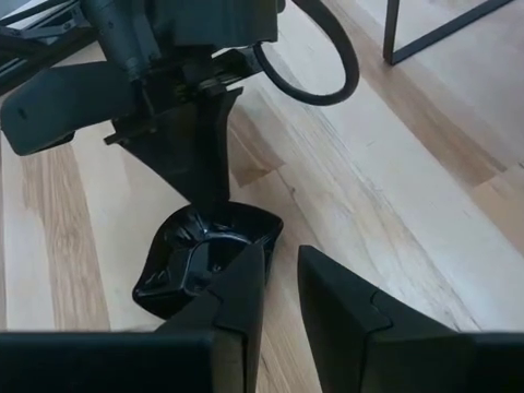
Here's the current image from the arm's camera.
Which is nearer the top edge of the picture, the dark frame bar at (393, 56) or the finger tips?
the dark frame bar at (393, 56)

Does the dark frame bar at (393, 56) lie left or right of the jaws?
right

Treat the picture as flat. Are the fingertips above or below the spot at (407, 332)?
above

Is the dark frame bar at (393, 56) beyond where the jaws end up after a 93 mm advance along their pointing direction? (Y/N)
Y

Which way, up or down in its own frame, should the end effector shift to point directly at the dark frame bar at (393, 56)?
up

